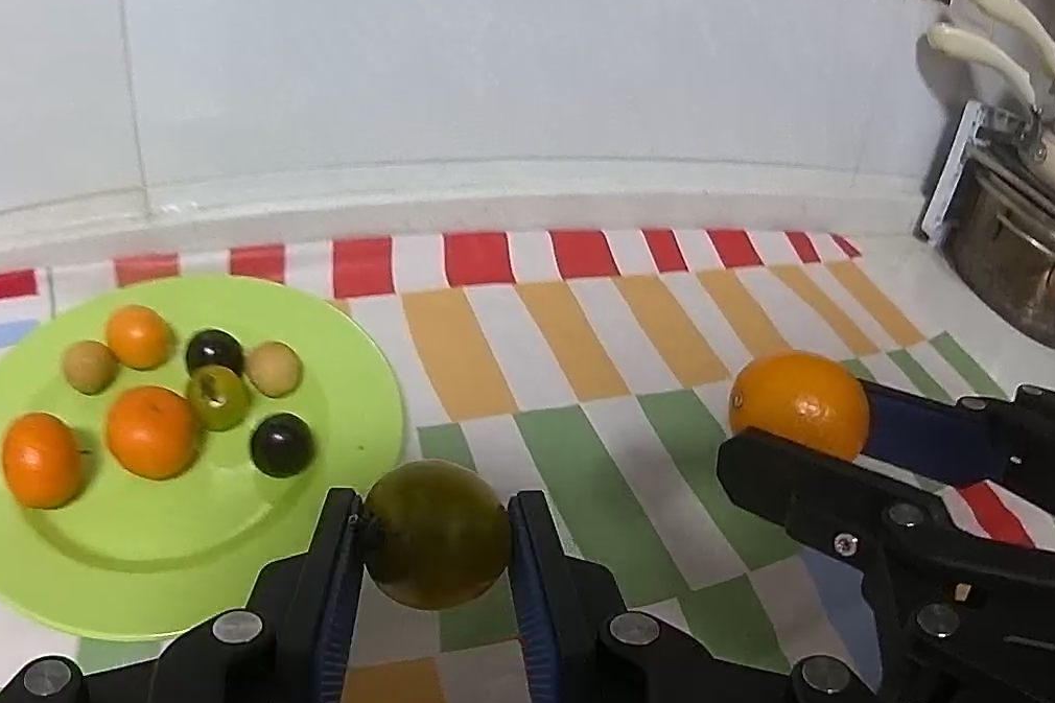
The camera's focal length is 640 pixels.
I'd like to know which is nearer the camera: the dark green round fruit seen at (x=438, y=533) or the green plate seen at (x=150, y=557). The dark green round fruit
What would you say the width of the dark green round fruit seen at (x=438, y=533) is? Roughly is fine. 1 inch
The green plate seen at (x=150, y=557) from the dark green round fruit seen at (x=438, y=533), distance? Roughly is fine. 7 inches
